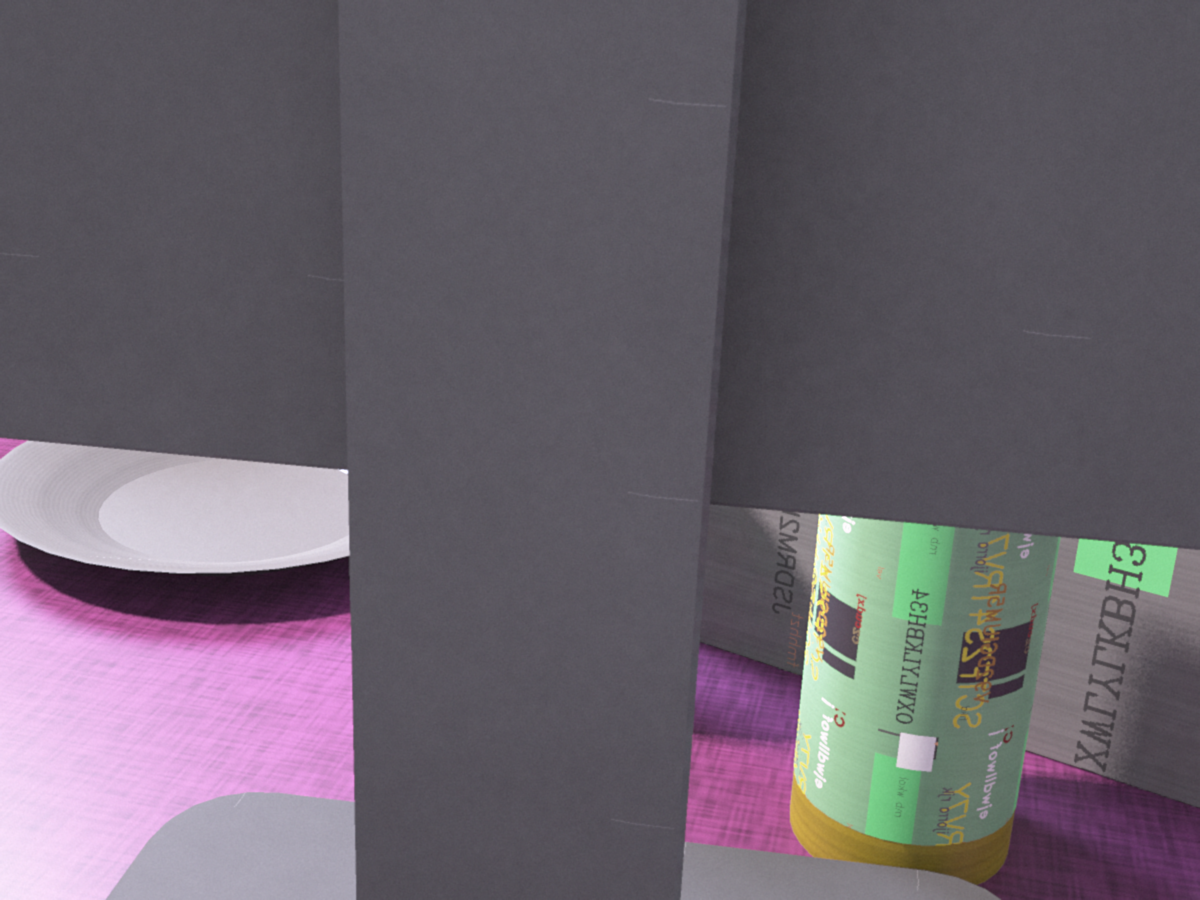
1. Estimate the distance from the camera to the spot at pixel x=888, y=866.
371 mm
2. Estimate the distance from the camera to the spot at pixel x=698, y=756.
433 mm
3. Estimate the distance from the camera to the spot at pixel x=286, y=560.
512 mm
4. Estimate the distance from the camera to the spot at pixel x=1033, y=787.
425 mm
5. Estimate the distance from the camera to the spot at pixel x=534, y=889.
250 mm
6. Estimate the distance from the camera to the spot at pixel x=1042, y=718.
437 mm
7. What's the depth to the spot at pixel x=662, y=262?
210 mm
